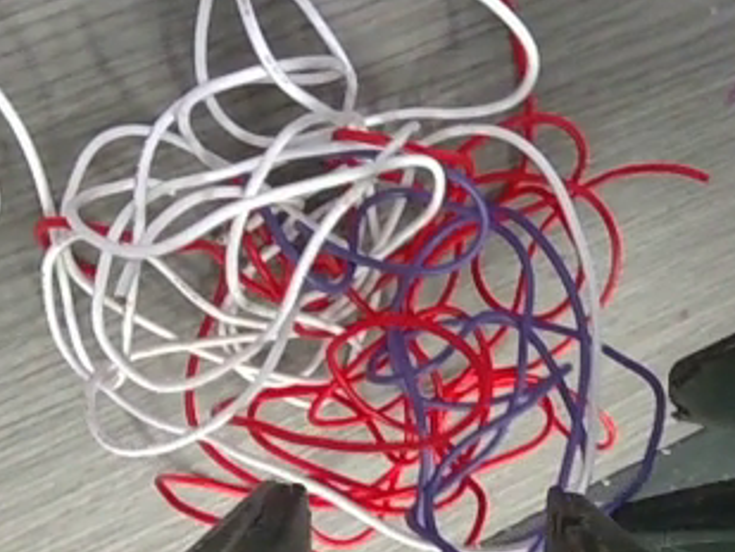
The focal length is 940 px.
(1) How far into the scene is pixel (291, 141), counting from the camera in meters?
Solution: 0.17
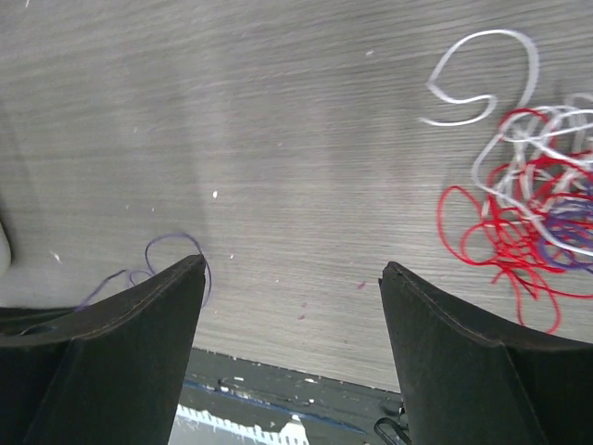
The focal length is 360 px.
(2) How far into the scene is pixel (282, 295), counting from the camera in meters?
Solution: 0.34
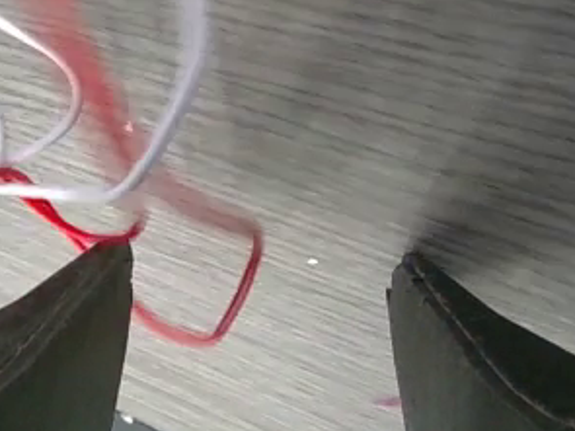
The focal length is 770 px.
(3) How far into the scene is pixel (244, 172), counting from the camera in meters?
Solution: 0.16
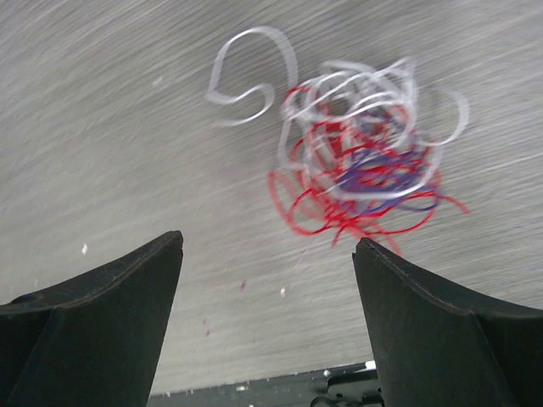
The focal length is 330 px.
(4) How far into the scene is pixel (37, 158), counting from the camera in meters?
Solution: 0.27
